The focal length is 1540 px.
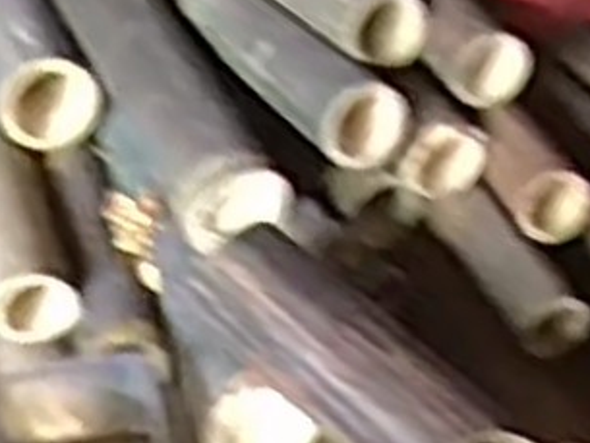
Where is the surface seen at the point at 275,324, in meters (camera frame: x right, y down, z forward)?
(-0.011, 0.058, 0.881)

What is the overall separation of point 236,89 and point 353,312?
0.861 feet

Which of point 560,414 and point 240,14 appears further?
point 240,14

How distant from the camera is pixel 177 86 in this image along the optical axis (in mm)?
1051

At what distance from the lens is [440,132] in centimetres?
100.7

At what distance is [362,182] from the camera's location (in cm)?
102.9

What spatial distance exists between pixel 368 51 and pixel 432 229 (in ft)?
0.446

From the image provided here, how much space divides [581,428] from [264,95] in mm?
306

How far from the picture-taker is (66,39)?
1.154 m

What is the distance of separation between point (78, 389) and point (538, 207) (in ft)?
1.026

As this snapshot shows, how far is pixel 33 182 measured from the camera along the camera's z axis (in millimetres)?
1117

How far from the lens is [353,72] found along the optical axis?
1002 millimetres

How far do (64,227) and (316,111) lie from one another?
0.218 meters

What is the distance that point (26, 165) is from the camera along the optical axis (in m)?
1.127

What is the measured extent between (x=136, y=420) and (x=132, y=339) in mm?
51

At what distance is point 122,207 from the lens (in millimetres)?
1070

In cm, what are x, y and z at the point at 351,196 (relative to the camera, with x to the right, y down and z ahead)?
(3.8, -1.7, 104.0)

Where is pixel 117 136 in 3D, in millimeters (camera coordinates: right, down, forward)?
(-130, -62, 1123)

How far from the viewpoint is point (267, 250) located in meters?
0.905
